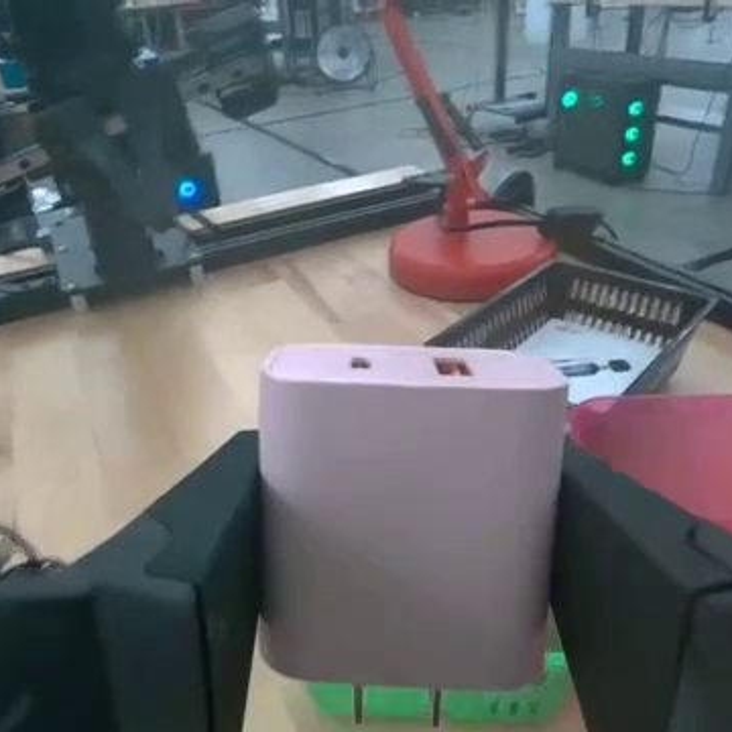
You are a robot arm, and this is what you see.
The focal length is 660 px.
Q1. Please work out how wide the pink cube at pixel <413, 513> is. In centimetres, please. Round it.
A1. Maybe 4 centimetres.

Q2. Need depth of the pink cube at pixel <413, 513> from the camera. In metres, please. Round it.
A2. Somewhere near 0.08 metres.

